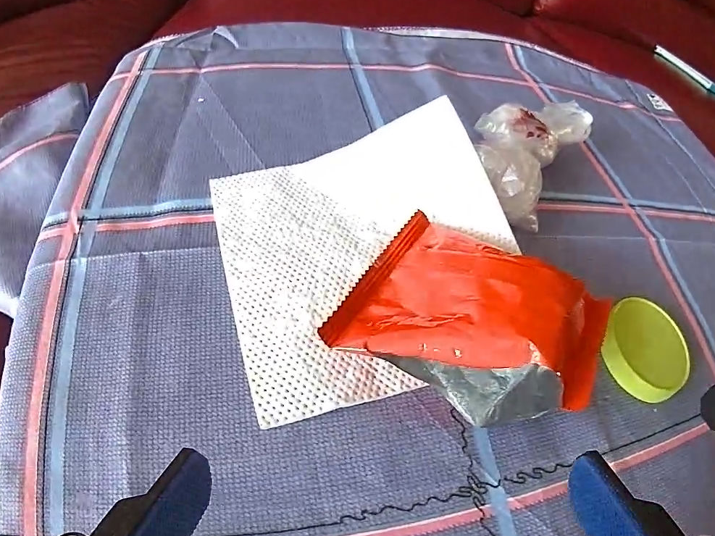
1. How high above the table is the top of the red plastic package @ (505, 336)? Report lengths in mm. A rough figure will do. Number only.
40
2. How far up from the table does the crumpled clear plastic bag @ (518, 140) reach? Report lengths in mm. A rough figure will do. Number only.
36
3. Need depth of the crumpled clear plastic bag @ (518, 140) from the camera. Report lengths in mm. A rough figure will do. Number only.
230
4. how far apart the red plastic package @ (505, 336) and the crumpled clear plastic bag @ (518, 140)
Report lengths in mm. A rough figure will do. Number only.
143
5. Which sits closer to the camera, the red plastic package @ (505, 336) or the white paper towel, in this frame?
red plastic package
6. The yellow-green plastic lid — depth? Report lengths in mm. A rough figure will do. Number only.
194
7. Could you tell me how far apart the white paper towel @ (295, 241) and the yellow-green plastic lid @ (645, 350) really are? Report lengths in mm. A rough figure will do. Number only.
177
